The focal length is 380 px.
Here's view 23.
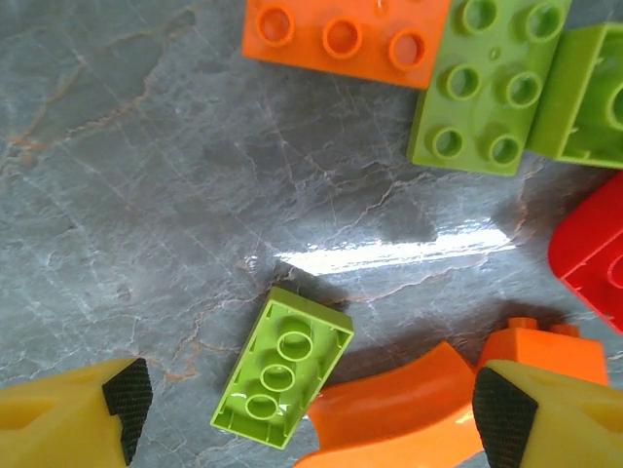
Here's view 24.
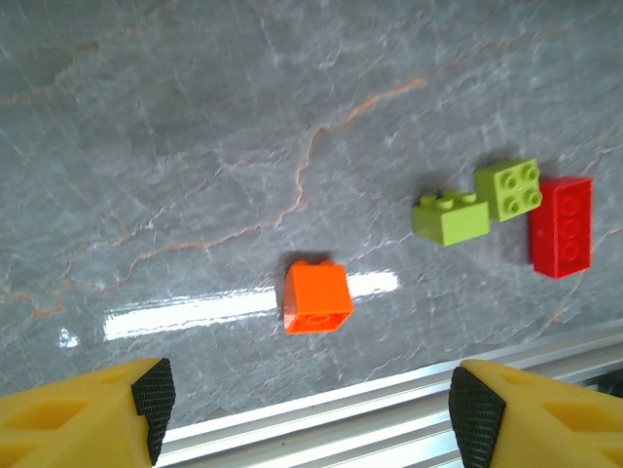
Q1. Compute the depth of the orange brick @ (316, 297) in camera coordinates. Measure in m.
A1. 0.204

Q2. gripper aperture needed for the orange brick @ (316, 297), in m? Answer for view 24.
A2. 0.039

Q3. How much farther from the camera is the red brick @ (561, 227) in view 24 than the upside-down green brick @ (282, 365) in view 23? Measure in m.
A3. 0.113

